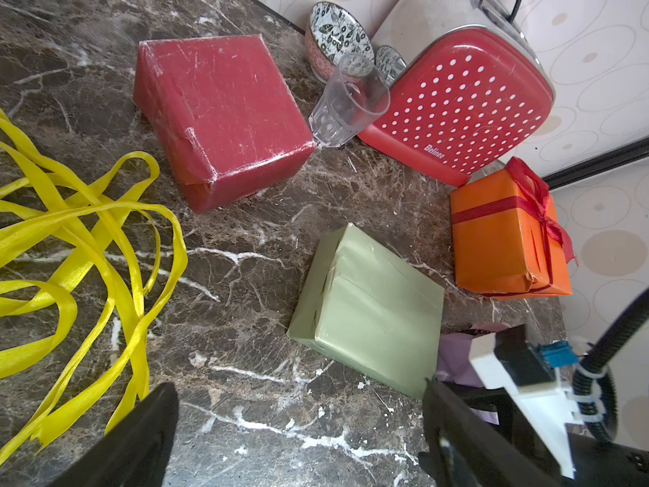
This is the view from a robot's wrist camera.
Compute the depth of the spot at (253, 356) in camera coordinates. Report lengths in cm. Digits only.
28.2
Does the green box at (371, 303) appear closer to the camera than the spot at (368, 141) in this picture? Yes or no?
yes
Can you tell how far the spot at (263, 436) is from the camera, in cm? Digits only.
26.9
Checking: how far is the yellow ribbons at (39, 240) from my camera right now, in cm? Digits only.
19.7
Estimate the camera's range to the spot at (606, 464). Report lengths in cm. Digits only.
21.5
depth from camera for the spot at (345, 421)
Report lengths in cm. Digits only.
32.4
how far is it the green box at (371, 303) to the spot at (606, 464)
Report lengths in cm. Digits only.
19.4
Range to the spot at (466, 420), in cm? Digits only.
7.8
